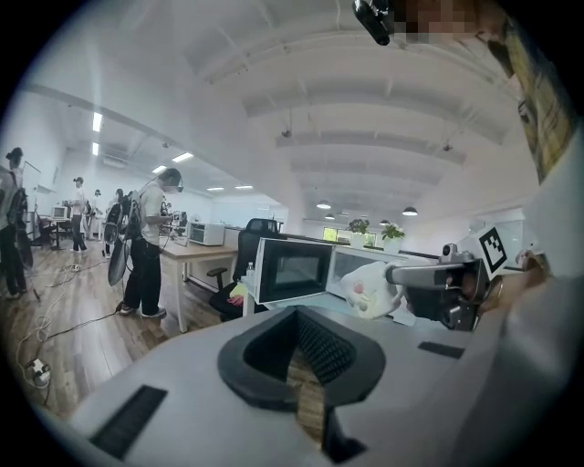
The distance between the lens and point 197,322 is 3.6 ft.
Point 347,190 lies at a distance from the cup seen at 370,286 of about 18.7 ft.
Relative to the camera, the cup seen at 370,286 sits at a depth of 0.6 ft.
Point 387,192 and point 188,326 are 20.7 ft apart.
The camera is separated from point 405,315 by 1.2 ft.
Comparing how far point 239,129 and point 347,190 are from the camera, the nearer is point 239,129.
